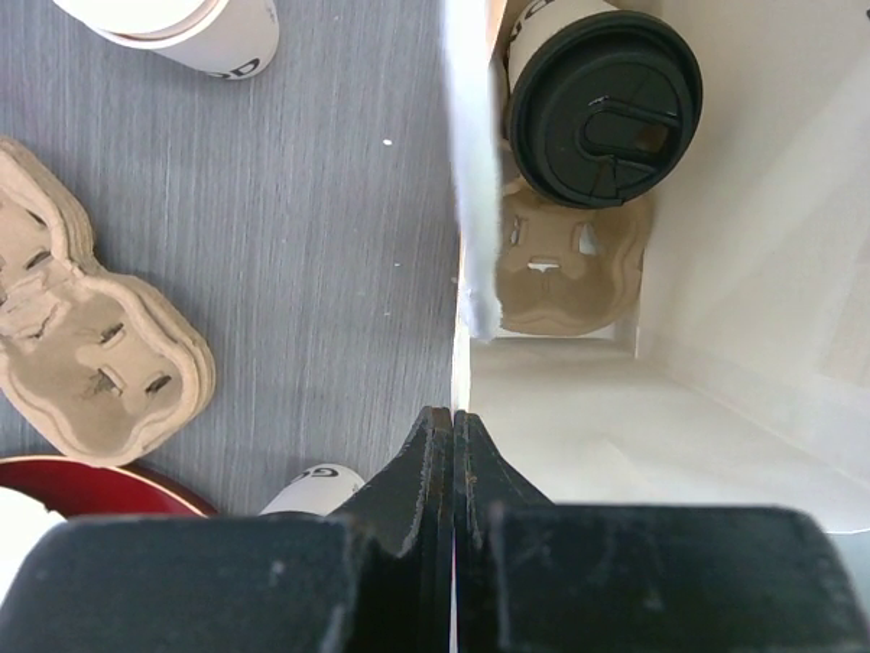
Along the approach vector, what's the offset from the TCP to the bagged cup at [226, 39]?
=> Around 0.225 metres
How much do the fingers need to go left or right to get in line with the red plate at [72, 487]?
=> Left by 0.273 metres
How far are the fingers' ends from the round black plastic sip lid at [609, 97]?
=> Around 0.171 metres
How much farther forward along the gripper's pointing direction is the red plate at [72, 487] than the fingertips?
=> Around 0.100 metres
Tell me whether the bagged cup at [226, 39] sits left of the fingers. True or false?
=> True
